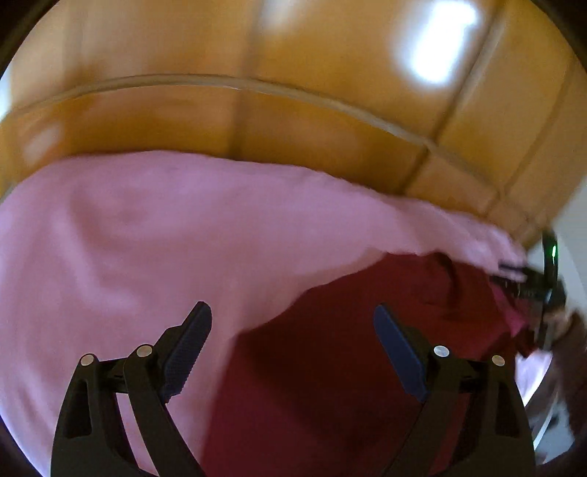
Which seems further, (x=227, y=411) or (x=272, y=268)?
(x=272, y=268)

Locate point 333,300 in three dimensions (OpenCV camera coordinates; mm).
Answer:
(41, 60, 230)

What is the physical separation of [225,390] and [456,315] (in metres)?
0.31

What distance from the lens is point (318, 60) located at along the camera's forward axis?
0.24 meters

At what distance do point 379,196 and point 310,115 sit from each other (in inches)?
7.75

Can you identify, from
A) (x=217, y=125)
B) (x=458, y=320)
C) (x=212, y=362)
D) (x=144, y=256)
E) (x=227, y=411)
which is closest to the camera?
(x=227, y=411)

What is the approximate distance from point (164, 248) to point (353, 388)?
240 mm

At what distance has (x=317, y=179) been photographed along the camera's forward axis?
370mm

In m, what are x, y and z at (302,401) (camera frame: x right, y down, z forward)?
(0.007, 0.138, 0.161)

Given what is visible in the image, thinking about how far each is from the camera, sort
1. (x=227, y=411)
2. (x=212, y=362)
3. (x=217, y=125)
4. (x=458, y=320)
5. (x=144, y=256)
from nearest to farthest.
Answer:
(x=227, y=411) → (x=212, y=362) → (x=144, y=256) → (x=458, y=320) → (x=217, y=125)

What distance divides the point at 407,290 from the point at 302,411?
197 mm

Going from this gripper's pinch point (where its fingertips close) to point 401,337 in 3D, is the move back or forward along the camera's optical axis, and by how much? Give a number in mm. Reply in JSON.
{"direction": "back", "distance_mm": 50}

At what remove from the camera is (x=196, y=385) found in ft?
0.49

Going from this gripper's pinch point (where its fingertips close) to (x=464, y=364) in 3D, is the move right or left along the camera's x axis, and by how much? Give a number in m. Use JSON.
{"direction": "right", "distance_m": 0.064}

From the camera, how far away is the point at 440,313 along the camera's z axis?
25.2cm

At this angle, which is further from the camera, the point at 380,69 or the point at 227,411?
the point at 380,69

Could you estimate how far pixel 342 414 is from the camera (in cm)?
15.8

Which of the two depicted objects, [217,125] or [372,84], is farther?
[217,125]

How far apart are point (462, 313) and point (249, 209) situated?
0.34 m

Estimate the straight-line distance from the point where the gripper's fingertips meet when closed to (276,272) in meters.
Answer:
0.11

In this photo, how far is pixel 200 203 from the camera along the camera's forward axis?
0.863 ft

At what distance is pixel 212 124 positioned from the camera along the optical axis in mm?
316

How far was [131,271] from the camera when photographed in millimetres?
187

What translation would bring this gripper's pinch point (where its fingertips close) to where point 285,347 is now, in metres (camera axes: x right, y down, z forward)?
(-0.008, 0.060, 0.060)

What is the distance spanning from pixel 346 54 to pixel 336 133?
0.469ft

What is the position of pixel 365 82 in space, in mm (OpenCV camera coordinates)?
(110, -247, 270)

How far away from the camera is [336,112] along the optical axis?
31.8cm
